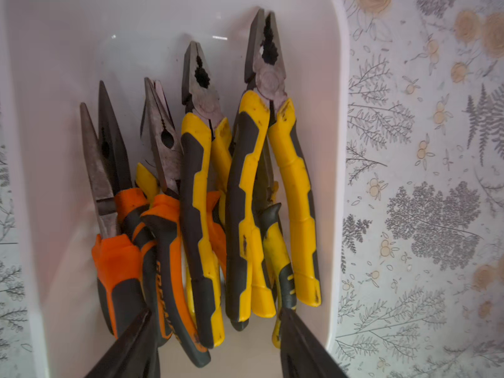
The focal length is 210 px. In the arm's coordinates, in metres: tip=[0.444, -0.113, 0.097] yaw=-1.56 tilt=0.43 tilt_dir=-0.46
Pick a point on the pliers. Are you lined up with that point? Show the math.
Pliers: at (162, 215)
Spot straight below the gripper: (216, 292)
Offset right in the image ~ -0.028 m
Offset up in the image ~ 0.038 m
Image right, in the arm's axes = (cos(yaw), sin(yaw)) = (cos(-1.56), sin(-1.56)) = (0.011, -1.000)
Image up, in the arm's axes = (-sin(yaw), cos(yaw)) = (1.000, 0.011)
Move = offset right * image right + offset up * image up = -0.028 * (0.011, -1.000) + 0.038 * (1.000, 0.011) = (0.038, 0.028) m
Target = tip + move = (0.444, -0.113) + (0.038, 0.028) = (0.482, -0.085) m
Distance to move = sqrt(0.038**2 + 0.028**2) = 0.047 m
Lined up (within 0.02 m)? 0.047 >= 0.02, so no
